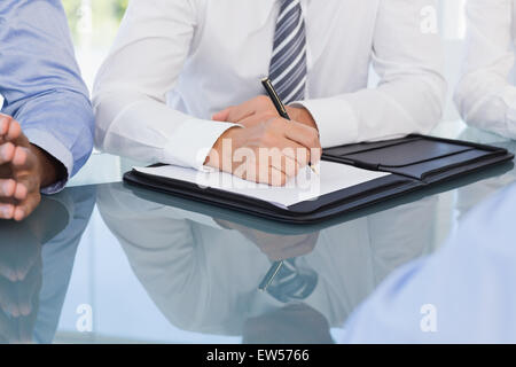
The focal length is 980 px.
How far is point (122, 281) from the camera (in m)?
0.96
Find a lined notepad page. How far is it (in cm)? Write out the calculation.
Location: (270, 193)
Edges: (134, 168), (389, 174)
Apparent size = √((389 - 134)² + (174 - 168)²) = 255 px
True size ≈ 31.0 cm
Distance from the camera = focal length × true size / apparent size = 980 × 31.0 / 255 = 119.1 cm
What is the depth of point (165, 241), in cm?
106.0
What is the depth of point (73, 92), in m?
1.42
